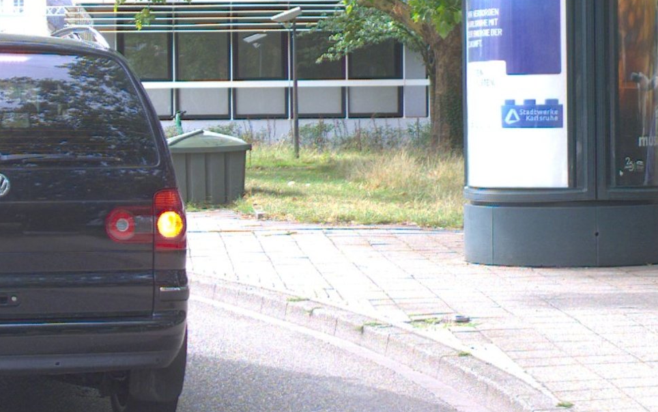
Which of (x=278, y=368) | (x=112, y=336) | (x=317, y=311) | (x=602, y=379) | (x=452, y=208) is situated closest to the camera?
(x=112, y=336)

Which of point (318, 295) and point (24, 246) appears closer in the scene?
point (24, 246)

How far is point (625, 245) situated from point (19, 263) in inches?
341

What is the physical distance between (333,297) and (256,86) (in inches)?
1644

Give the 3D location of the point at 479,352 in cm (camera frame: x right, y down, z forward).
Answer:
(78, 75, 1218)

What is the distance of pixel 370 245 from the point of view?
764 inches

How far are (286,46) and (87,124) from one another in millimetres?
52054

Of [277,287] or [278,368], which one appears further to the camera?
[277,287]

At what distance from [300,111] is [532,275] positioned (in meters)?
40.5

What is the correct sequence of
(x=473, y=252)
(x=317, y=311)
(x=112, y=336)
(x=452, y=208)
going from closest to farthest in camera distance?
(x=112, y=336) → (x=317, y=311) → (x=473, y=252) → (x=452, y=208)

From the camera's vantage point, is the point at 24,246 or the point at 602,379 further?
the point at 602,379

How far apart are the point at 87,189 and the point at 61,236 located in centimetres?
21

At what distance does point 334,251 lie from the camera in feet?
62.5

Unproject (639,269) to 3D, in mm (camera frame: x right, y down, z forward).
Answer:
(2235, 454, 16938)

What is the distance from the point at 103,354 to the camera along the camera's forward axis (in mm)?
9095

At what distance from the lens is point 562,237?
16.9 m

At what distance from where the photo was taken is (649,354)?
1200 cm

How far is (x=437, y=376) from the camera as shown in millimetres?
12233

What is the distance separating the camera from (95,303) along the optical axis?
9.04 metres

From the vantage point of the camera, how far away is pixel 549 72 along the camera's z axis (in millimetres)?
16967

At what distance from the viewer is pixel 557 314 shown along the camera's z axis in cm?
1387

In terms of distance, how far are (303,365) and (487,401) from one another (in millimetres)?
1560

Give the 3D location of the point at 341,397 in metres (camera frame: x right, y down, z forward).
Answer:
(0.06, 0.92, 11.36)
